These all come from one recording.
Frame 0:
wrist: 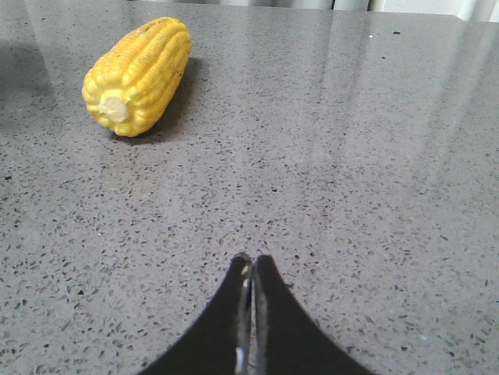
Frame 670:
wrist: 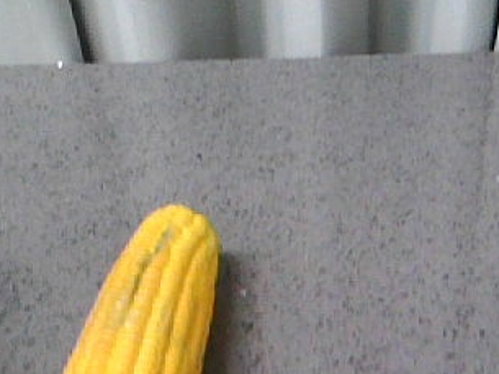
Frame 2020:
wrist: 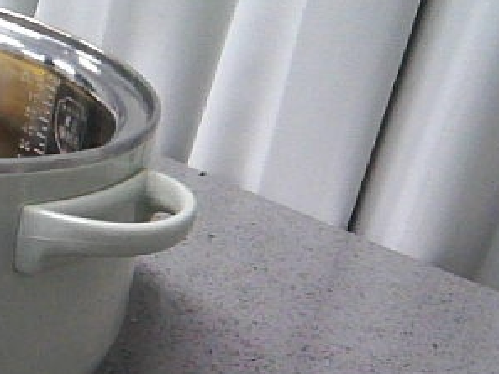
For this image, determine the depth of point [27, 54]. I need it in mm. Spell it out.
Four hundred thirty-four millimetres
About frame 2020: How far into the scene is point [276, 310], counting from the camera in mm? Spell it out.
Five hundred nine millimetres
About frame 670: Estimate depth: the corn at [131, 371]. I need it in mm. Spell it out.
Two hundred eighty-two millimetres
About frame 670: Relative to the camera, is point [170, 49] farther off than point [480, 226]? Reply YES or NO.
YES
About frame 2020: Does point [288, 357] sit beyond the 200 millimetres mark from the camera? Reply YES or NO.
YES
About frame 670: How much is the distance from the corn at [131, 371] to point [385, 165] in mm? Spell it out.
Two hundred thirty-six millimetres
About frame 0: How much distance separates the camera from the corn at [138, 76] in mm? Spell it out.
Two hundred thirty-one millimetres
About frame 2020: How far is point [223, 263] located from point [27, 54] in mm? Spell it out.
One hundred ninety-five millimetres
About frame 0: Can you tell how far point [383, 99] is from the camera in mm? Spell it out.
Three hundred twenty-nine millimetres
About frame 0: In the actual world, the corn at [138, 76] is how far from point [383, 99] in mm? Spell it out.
Two hundred five millimetres
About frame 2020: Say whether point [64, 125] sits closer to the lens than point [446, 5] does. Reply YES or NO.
YES
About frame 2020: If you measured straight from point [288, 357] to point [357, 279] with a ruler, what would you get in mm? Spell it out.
One hundred thirty-eight millimetres
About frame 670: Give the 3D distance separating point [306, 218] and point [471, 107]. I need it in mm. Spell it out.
One hundred sixty millimetres
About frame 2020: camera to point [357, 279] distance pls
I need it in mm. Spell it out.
Five hundred eighty-three millimetres
